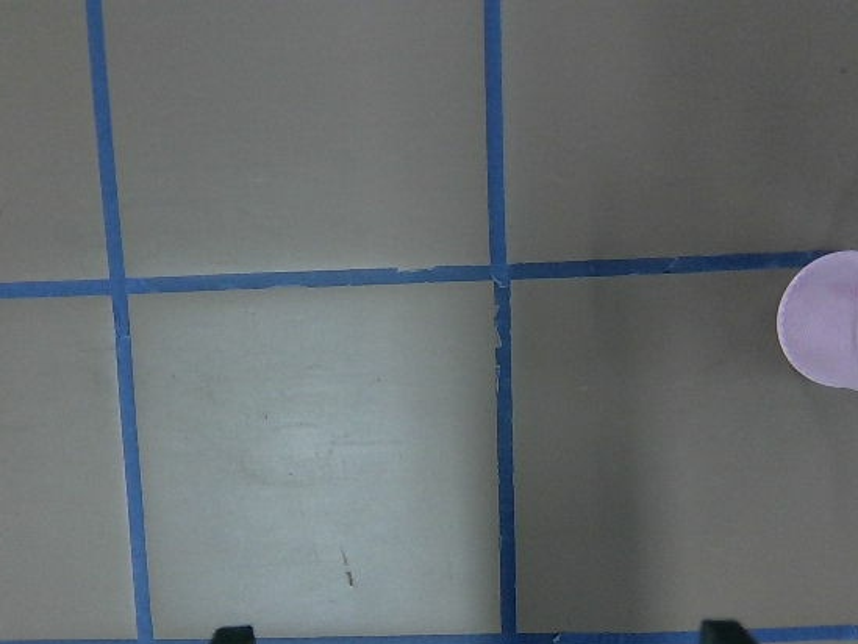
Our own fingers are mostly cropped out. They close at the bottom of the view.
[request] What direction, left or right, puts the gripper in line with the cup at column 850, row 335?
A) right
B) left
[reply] A) right
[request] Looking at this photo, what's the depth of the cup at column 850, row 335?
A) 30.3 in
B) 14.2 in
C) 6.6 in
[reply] B) 14.2 in
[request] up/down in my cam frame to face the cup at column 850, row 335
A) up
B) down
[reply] A) up
